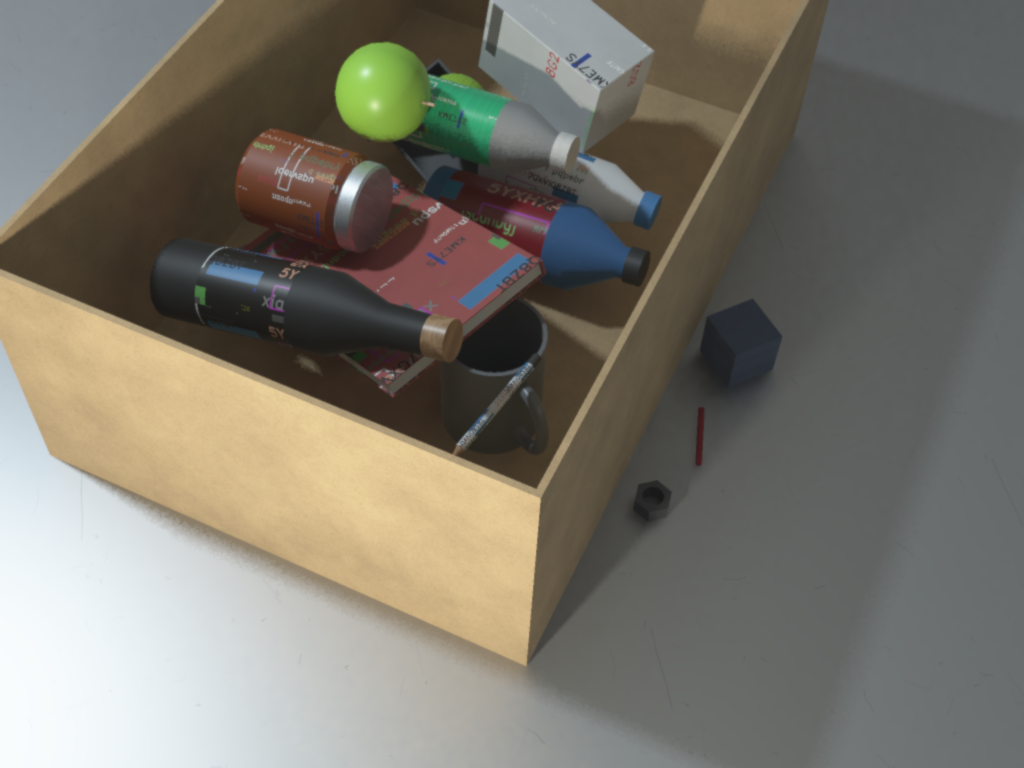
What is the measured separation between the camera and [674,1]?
124.3 cm

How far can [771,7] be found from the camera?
3.947 ft

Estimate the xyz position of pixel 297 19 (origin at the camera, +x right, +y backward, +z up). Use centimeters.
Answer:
(-17.9, -116.5, 30.5)

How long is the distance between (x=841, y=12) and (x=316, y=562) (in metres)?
0.80

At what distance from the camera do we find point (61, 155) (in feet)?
4.11

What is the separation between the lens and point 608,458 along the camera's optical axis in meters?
0.97

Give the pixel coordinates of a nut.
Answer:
(656, 492)

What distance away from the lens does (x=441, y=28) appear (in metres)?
1.37

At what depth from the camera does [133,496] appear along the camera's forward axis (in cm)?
104.1

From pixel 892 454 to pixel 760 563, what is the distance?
150 millimetres

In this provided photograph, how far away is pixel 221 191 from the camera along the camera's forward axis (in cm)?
115.1

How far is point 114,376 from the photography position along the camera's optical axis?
91.4 centimetres

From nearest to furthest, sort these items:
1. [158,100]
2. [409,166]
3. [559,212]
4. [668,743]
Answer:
[668,743] < [158,100] < [559,212] < [409,166]

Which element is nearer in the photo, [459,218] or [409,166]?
[459,218]

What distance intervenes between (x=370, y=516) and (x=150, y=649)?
0.652ft

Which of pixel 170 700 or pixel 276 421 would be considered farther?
pixel 170 700

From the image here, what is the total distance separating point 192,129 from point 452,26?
1.262 feet

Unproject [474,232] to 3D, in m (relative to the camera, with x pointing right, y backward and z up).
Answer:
(-0.028, -1.046, 0.114)
